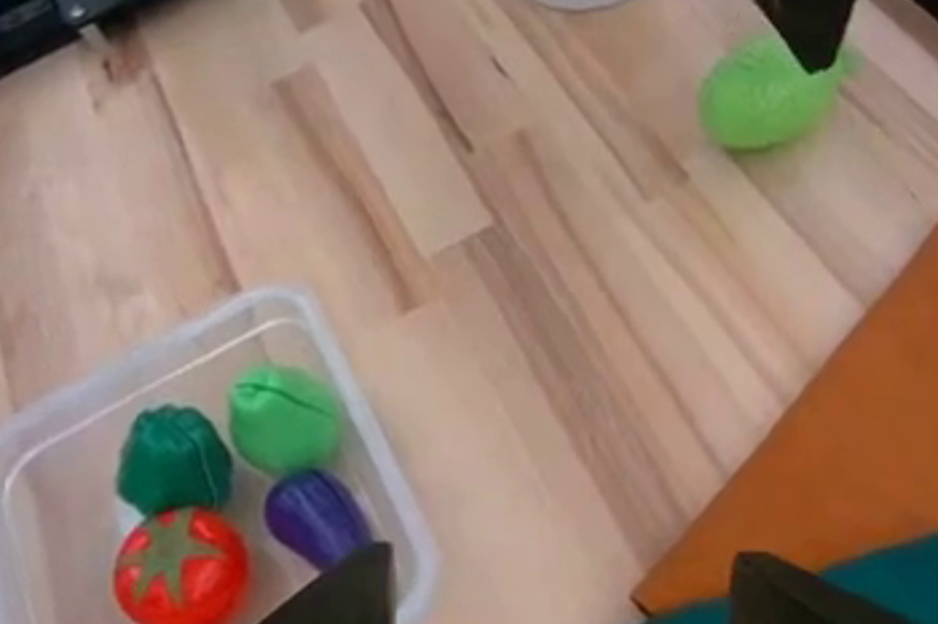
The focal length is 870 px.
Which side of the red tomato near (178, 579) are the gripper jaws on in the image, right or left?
Right
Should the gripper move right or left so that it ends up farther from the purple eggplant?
Right
